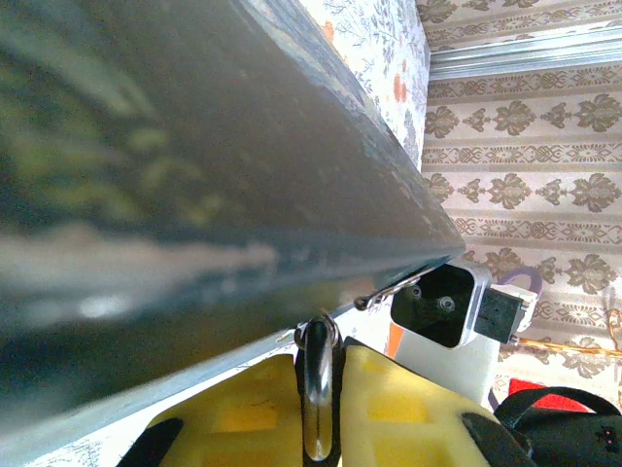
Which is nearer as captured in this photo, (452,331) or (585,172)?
(452,331)

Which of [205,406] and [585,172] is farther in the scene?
[585,172]

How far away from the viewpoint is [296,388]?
0.08 metres

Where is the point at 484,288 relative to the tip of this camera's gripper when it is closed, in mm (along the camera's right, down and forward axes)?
(82, -8, 92)

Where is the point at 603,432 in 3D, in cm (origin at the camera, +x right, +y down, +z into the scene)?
(15.3, 10.5, 19.9)

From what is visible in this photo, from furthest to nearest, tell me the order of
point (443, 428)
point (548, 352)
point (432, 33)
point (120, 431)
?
point (432, 33)
point (548, 352)
point (120, 431)
point (443, 428)

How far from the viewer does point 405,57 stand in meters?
0.58

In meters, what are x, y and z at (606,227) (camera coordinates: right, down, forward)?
(0.501, -0.012, 0.641)

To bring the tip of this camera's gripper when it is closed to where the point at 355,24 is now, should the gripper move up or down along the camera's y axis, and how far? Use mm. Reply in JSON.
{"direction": "up", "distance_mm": 248}

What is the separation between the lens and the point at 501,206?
0.72 m

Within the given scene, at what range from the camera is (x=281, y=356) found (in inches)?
3.45

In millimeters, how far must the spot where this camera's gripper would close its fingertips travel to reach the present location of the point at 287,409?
26

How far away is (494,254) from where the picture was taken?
2.339ft

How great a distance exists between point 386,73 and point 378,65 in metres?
0.04

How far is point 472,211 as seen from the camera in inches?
29.00

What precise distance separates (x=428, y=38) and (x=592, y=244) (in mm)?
478

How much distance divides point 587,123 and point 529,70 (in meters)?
0.15

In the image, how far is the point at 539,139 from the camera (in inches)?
27.50

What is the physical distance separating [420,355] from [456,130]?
2.170 ft

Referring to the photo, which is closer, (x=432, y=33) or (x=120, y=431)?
(x=120, y=431)

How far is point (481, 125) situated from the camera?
0.74 meters

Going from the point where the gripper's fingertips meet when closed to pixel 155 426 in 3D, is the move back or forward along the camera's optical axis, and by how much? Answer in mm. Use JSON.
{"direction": "back", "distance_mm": 31}

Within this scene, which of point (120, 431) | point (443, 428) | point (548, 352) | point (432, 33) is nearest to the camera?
point (443, 428)

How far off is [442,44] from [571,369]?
638 mm

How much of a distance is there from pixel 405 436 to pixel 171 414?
0.04 meters

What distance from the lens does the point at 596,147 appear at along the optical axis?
65.9 centimetres

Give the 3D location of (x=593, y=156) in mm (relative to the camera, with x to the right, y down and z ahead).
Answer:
(491, -137, 660)
